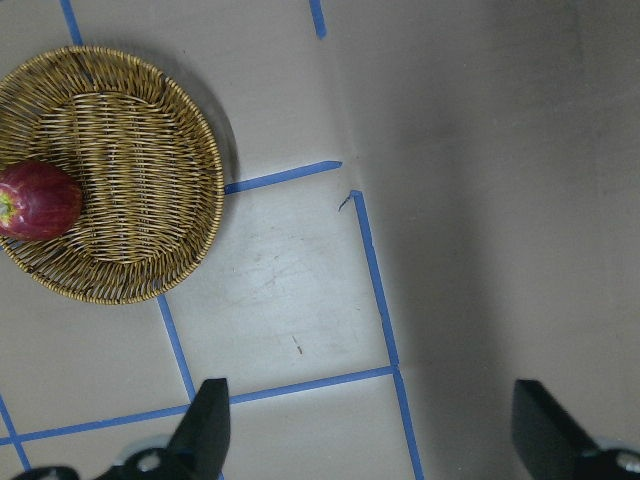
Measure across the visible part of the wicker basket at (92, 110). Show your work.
Real size ≈ 24.4 cm
Edges: (111, 303), (112, 50)
Size in the image = √((112 - 111)² + (303 - 50)²) = 253 px
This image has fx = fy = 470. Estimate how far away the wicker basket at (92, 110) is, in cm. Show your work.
Depth = focal length · real size / size in the image = 470 · 24.4 / 253 = 45.3 cm
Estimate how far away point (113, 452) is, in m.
0.564
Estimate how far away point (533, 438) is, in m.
0.125
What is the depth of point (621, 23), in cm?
42.7
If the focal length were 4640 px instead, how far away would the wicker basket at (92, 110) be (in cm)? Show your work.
Depth = focal length · real size / size in the image = 4640 · 24.4 / 253 = 447.5 cm
